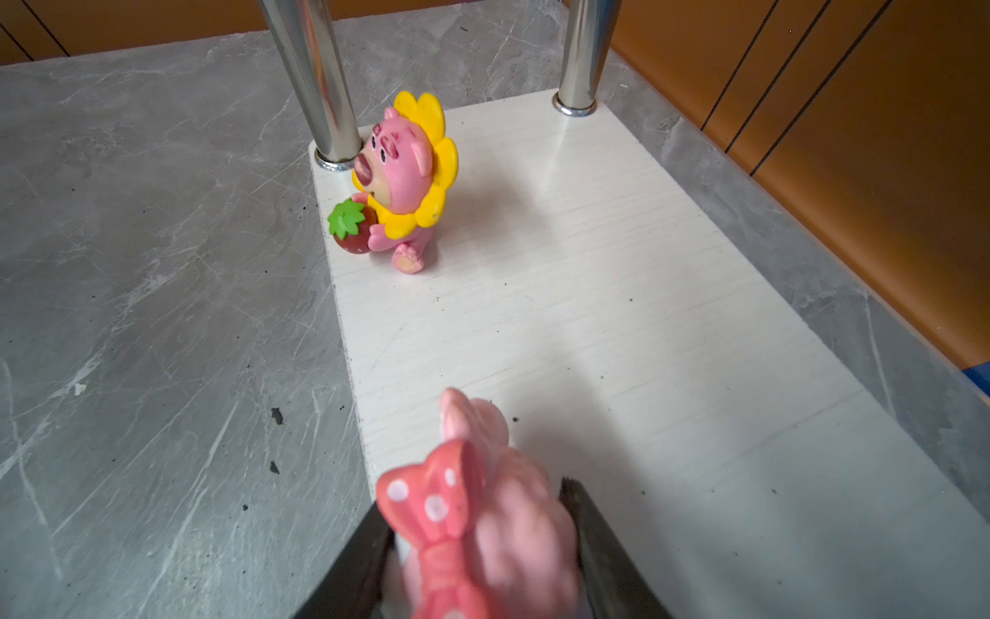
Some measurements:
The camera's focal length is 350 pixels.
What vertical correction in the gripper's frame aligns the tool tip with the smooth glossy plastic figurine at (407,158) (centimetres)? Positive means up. 7.3
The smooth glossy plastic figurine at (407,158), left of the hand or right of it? left
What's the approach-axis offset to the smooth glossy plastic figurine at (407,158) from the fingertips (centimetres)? 7.7
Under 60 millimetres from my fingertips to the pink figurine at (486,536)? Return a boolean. true
